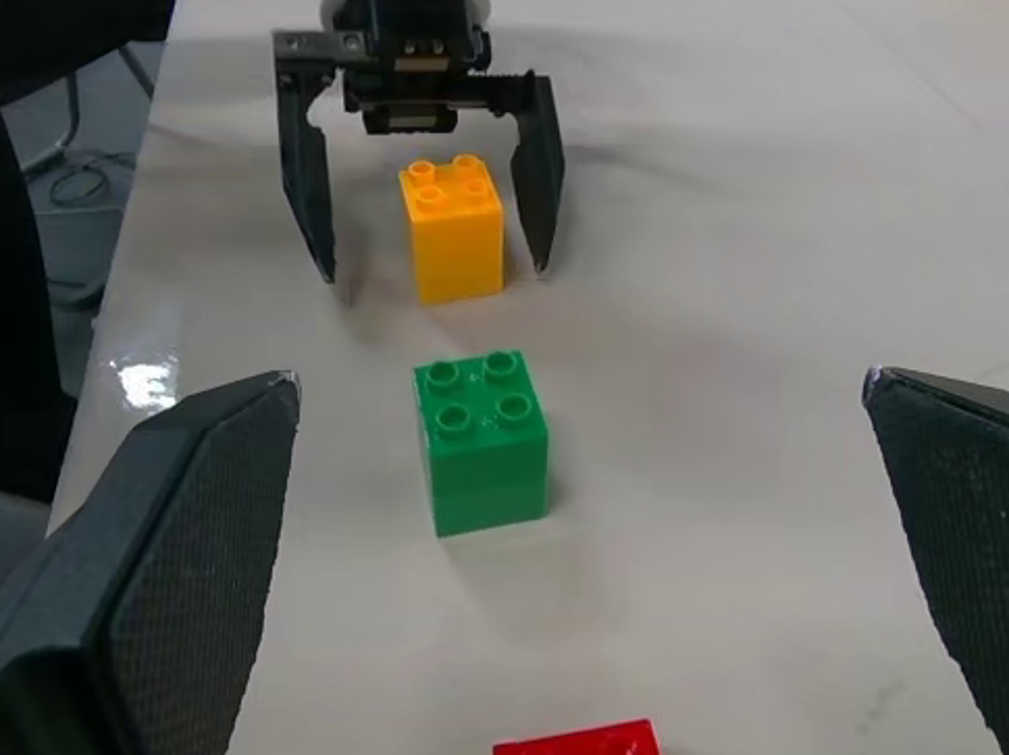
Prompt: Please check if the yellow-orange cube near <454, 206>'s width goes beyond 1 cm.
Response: Yep.

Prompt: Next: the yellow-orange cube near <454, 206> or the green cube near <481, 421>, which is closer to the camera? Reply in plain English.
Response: Looks like the green cube.

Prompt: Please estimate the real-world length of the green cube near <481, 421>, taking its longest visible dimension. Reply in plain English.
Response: Somewhere around 4.5 cm.

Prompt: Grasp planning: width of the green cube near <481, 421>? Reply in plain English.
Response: The green cube near <481, 421>: about 3.0 cm.

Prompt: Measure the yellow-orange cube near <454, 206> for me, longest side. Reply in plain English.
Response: Estimated 4.5 cm.

